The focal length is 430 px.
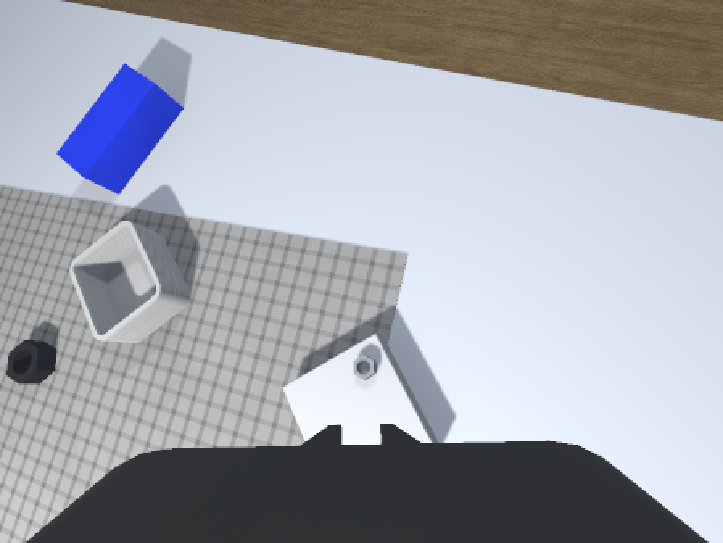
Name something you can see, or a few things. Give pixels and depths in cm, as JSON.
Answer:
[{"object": "tray", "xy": [128, 284], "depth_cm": 43.9}, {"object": "nut", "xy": [358, 368], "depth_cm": 32.5}, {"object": "block", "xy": [119, 129], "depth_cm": 43.6}]

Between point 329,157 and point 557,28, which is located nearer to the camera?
point 329,157

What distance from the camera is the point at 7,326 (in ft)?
1.57

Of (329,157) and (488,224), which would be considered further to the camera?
(329,157)

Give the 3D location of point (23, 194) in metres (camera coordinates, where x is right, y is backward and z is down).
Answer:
(-0.408, -0.521, -0.095)

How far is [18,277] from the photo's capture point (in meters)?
0.49

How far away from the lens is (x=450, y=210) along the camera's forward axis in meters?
0.36

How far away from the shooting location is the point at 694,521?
0.885ft

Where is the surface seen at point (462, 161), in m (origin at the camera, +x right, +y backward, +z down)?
(0.090, -0.369, -0.097)

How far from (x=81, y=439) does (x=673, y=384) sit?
1.667ft

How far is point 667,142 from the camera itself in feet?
1.06

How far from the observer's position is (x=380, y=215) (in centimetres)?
38.0

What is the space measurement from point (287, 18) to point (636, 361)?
1591 millimetres

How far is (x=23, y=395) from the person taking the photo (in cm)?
45.0

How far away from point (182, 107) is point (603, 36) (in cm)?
118.4

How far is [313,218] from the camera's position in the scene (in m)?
0.40

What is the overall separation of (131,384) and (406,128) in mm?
358

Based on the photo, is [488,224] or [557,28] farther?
[557,28]
